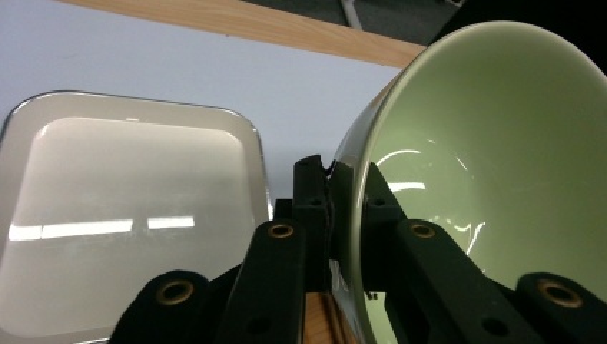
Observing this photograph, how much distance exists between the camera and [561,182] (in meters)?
0.153

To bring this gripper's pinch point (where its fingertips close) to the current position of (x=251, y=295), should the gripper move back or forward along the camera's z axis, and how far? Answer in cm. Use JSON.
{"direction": "back", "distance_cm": 6.0}

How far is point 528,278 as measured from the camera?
0.059 m

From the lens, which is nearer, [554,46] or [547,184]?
[554,46]

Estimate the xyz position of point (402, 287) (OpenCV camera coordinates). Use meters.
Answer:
(0.022, 0.025, 0.067)

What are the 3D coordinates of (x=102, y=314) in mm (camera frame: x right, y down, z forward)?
(-105, 74, 161)

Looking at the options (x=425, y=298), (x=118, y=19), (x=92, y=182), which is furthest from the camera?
(x=118, y=19)

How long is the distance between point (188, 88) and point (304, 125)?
0.345 feet

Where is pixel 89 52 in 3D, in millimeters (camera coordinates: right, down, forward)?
(-165, -93, 238)

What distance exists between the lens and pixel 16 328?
0.479 ft

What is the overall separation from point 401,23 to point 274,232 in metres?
2.147

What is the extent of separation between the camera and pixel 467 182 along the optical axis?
0.169 meters

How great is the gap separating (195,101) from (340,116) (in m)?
0.140

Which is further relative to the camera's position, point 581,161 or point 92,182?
point 92,182

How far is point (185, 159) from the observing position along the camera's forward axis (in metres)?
0.224

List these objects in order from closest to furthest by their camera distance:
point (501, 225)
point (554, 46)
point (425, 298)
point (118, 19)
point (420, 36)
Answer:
point (425, 298) < point (554, 46) < point (501, 225) < point (118, 19) < point (420, 36)

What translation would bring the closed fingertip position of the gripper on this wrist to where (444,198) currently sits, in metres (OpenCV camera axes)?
(0.067, 0.007, 0.055)

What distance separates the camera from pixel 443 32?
149.3 cm

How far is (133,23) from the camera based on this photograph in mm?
270

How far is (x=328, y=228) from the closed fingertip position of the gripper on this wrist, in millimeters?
34

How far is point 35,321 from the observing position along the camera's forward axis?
0.149 metres

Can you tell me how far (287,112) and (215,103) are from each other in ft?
0.213

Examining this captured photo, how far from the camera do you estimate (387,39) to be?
484mm

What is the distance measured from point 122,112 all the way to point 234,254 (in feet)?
0.414

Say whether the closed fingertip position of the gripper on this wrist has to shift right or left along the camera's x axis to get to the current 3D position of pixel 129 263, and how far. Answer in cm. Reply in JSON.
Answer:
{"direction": "left", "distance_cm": 11.0}

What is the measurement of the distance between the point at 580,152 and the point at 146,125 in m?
0.256
